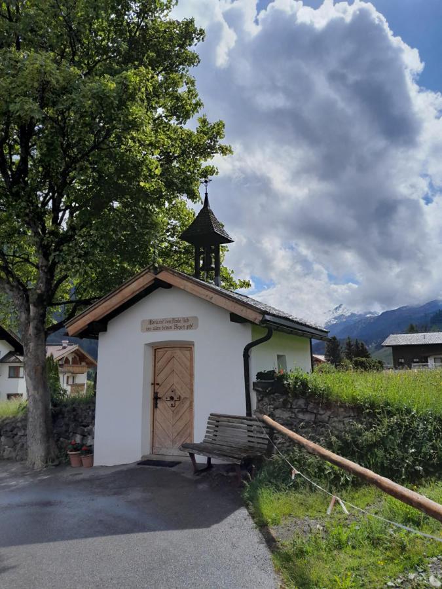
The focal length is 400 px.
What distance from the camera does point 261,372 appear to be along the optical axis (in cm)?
802

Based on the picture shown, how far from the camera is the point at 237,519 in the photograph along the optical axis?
5223 mm

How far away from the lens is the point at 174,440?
9062 millimetres

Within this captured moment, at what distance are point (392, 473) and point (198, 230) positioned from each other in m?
8.59

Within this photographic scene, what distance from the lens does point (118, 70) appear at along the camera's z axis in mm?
9758

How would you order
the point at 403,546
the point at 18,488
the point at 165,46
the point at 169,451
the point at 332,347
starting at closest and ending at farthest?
the point at 403,546 → the point at 18,488 → the point at 169,451 → the point at 165,46 → the point at 332,347

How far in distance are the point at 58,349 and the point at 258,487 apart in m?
42.5

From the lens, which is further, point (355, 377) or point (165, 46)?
point (165, 46)

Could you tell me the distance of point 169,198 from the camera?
12.4 metres

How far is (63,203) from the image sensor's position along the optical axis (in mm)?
11125

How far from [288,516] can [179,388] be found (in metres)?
4.61

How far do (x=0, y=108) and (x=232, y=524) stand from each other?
8.86 meters

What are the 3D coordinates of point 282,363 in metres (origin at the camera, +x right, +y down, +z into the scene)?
(1.62, 1.82, 10.41)

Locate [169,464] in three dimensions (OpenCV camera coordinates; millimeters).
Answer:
(-1079, 3558, 8258)

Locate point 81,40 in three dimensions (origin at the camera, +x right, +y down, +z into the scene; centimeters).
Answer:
(-356, -647, 1009)

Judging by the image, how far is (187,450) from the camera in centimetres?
723

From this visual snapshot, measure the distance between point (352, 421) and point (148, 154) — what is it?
824 cm

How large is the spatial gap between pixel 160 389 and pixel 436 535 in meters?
6.49

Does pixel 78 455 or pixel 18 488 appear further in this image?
pixel 78 455

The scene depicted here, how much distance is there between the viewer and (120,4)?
421 inches

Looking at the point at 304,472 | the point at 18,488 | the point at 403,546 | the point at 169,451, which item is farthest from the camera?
the point at 169,451

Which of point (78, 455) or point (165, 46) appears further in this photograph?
point (165, 46)

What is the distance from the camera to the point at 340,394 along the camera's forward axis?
23.5 ft
